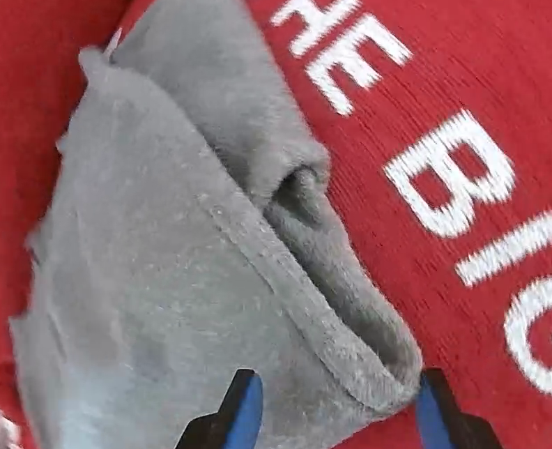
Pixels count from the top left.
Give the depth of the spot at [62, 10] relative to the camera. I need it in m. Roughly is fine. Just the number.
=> 0.26
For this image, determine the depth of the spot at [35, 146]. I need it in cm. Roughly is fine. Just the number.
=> 35
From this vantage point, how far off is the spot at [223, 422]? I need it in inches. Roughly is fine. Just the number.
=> 4
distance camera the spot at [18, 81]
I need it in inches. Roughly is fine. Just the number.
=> 11
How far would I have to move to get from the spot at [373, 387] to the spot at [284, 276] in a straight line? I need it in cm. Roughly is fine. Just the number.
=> 5
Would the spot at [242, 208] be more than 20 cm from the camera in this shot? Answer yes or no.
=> No.
